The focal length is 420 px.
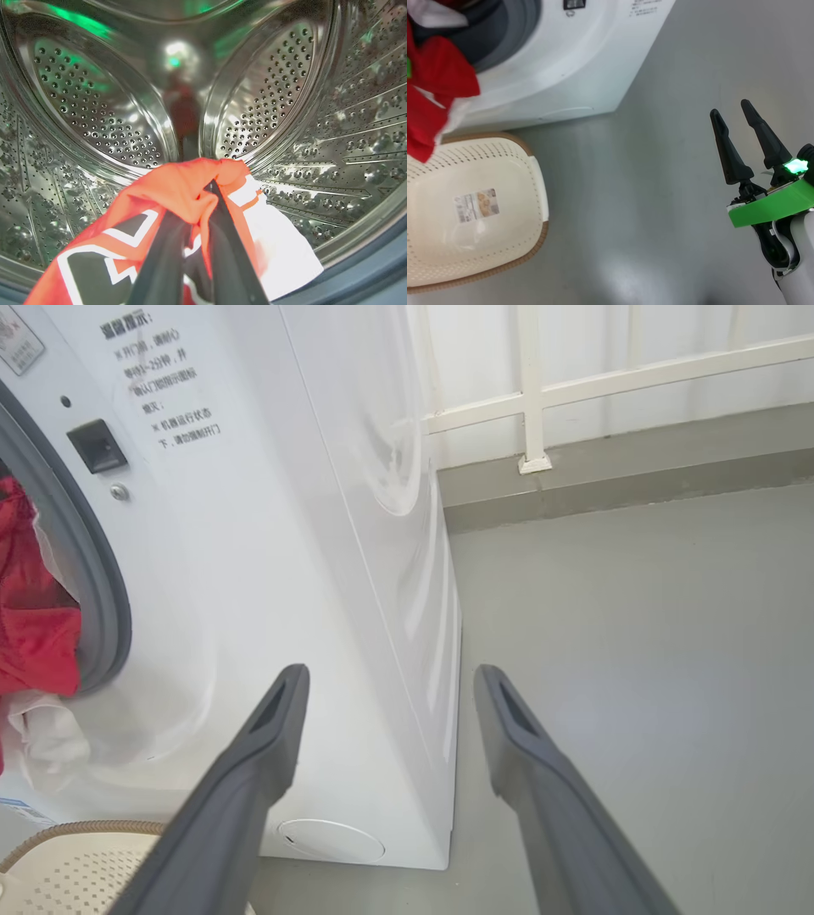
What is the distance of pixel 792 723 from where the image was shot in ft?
1.457

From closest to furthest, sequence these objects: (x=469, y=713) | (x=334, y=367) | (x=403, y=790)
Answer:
(x=334, y=367)
(x=403, y=790)
(x=469, y=713)

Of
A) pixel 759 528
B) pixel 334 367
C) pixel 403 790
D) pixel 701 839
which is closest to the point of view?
pixel 334 367

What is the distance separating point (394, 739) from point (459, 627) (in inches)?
16.07

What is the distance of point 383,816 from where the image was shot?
324 millimetres

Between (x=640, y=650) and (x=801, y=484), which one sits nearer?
(x=640, y=650)

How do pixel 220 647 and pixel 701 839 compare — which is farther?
pixel 701 839

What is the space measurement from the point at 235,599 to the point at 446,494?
784 millimetres

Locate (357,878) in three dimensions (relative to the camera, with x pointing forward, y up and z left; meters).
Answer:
(0.420, -0.277, 0.051)

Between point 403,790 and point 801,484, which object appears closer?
point 403,790

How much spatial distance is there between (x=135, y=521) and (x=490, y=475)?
85.0 cm

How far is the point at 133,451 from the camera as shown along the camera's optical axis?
175mm

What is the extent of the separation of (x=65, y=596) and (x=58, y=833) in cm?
29.1

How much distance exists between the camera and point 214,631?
8.52 inches

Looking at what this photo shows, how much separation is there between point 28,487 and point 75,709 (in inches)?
8.64

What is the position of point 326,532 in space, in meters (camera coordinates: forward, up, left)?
(0.189, 0.036, 0.037)

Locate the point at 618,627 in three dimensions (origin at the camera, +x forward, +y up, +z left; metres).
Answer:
(0.614, -0.025, -0.304)

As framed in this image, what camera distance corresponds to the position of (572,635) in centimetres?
62.4

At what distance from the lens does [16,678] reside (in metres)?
0.275

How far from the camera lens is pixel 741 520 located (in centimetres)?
72.5

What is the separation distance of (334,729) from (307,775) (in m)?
0.068

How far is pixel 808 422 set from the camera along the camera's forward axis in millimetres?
796

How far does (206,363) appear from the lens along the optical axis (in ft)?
0.443
